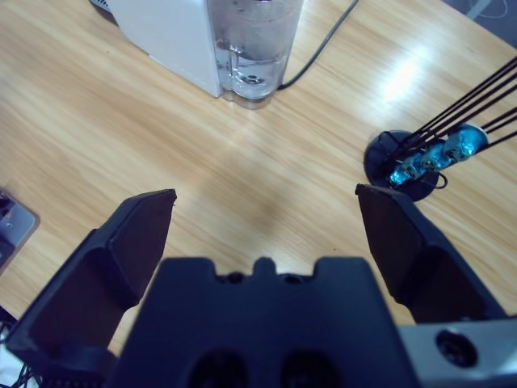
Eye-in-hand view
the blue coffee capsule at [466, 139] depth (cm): 22
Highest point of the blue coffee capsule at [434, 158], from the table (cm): 11
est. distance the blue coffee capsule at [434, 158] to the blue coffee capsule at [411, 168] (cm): 3
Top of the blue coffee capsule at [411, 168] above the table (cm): 7
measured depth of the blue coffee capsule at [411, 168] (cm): 29
